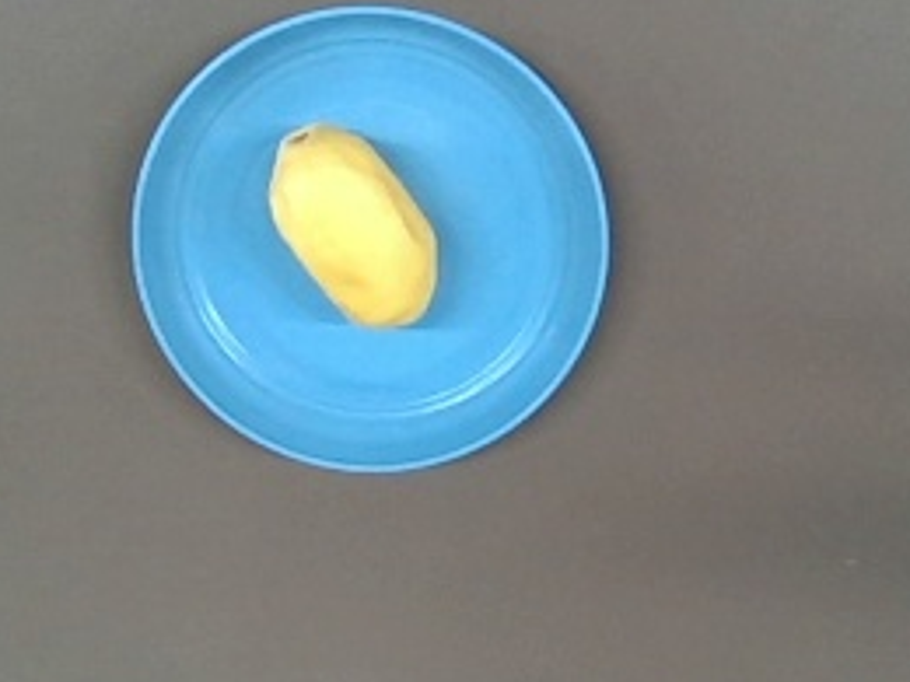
Query: Which of the plate at [509, 162] or the potato would throw a shadow covering less area if both stood equally far from a single light?
Result: the potato
Query: Claim one: the potato is bigger than the plate at [509, 162]. Claim two: the plate at [509, 162] is bigger than the potato. Which claim is false, claim two or claim one?
Result: claim one
